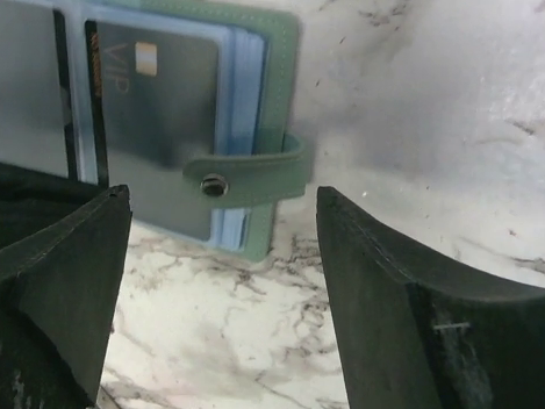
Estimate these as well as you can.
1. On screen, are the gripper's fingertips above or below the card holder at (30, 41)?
The gripper's fingertips appear below the card holder at (30, 41) in the picture.
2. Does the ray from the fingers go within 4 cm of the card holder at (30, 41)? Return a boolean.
False
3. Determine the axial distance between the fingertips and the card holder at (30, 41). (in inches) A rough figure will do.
The card holder at (30, 41): 3 in.
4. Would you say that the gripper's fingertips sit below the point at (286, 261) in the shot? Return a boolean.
False.
